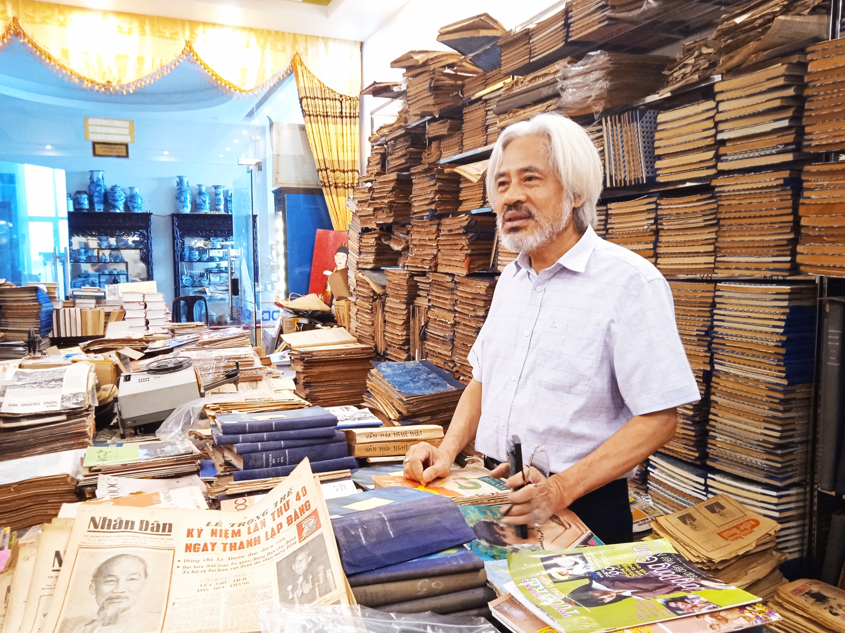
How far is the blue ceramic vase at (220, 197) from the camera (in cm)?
836.7
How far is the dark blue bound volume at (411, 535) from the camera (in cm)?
96.0
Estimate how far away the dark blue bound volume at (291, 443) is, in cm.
173.1
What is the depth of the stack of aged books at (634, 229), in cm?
237.9
